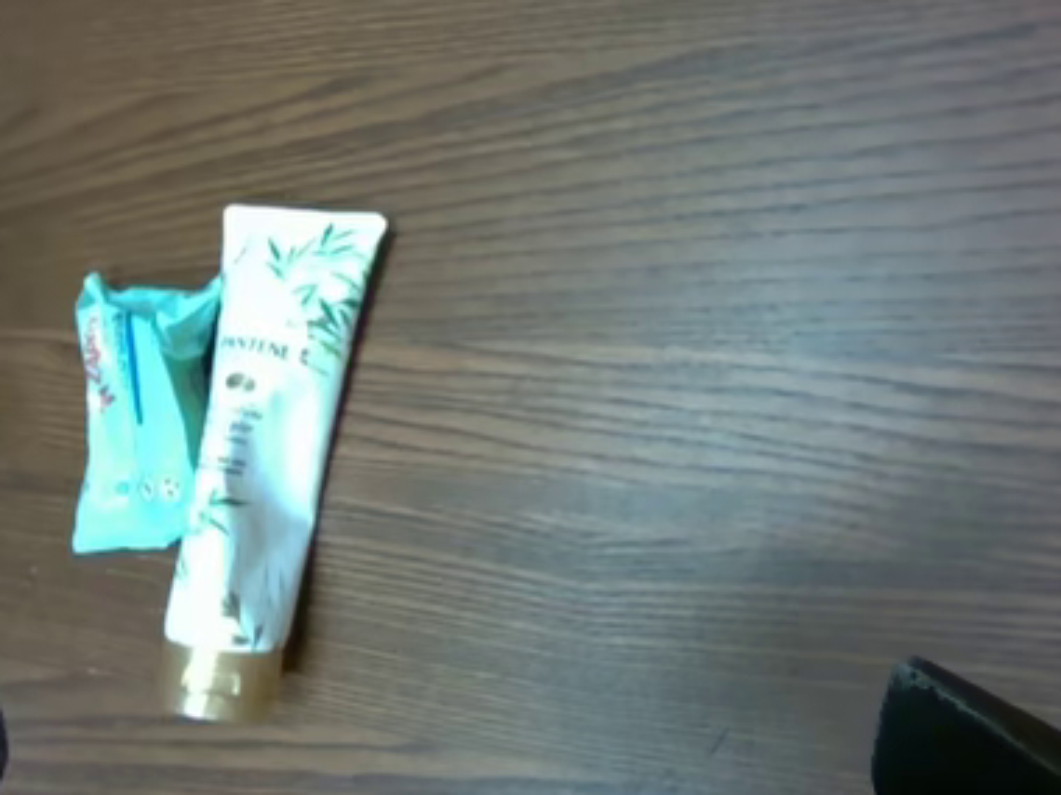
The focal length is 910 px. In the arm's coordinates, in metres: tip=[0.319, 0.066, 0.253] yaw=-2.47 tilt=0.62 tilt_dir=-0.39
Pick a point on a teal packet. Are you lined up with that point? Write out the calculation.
Teal packet: pixel (146, 324)
Spot straight below the gripper: (663, 536)
Gap right in the image ~ -0.214 m
Gap up in the image ~ 0.086 m
Image right, in the arm's axes = (cos(yaw), sin(yaw)) = (cos(-2.47), sin(-2.47)) = (-0.783, -0.622)
Image up, in the arm's axes = (-sin(yaw), cos(yaw)) = (0.622, -0.783)
Move = gap right * image right + gap up * image up = -0.214 * (-0.783, -0.622) + 0.086 * (0.622, -0.783) = (0.221, 0.066) m
Target = tip + move = (0.319, 0.066) + (0.221, 0.066) = (0.540, 0.132) m
Distance to move = sqrt(0.221**2 + 0.066**2) = 0.231 m
Lined up (within 0.02 m)? 0.231 >= 0.02, so no
